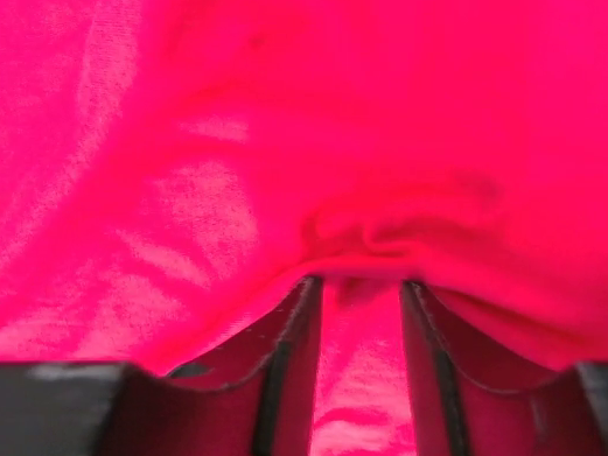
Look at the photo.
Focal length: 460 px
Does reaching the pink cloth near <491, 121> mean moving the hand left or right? Right
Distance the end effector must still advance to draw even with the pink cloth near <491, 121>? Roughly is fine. 1 in
